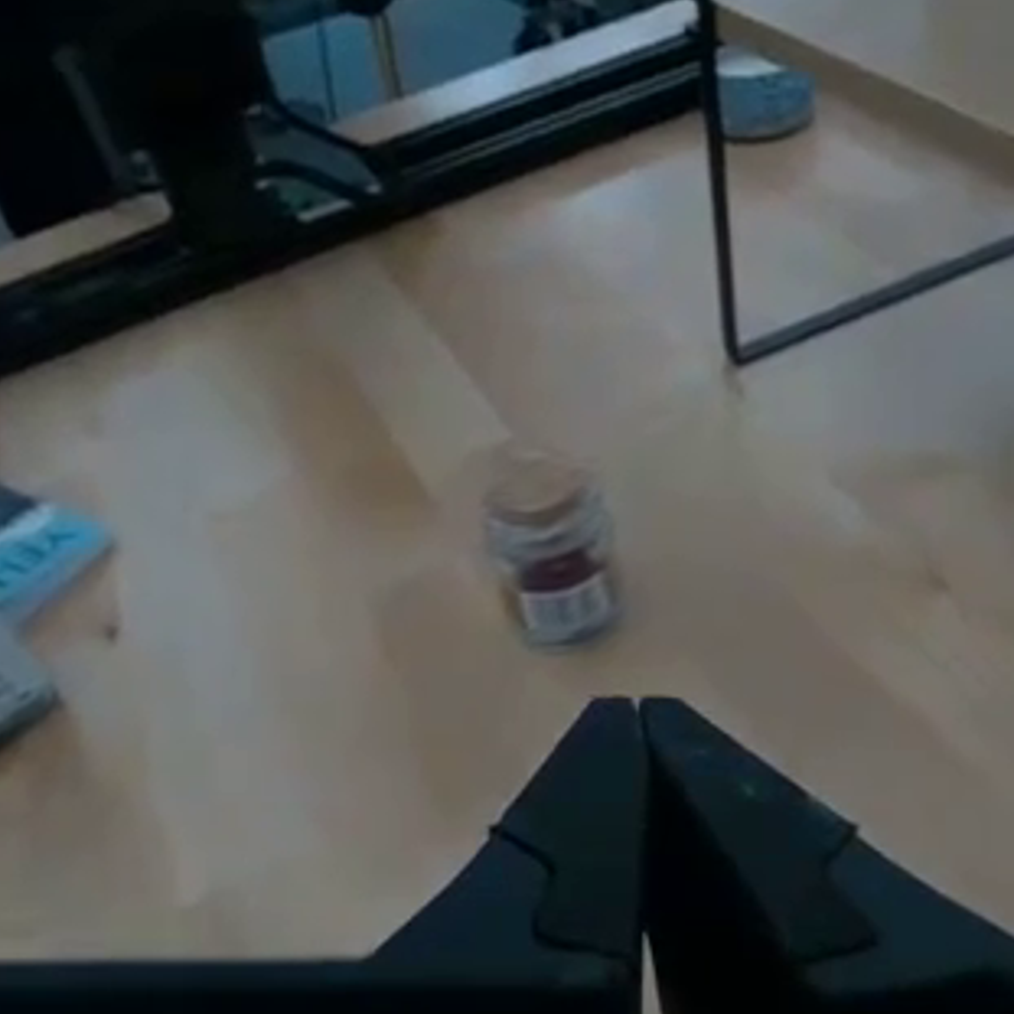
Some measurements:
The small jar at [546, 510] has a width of 39mm.
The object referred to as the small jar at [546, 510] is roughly 63mm long.
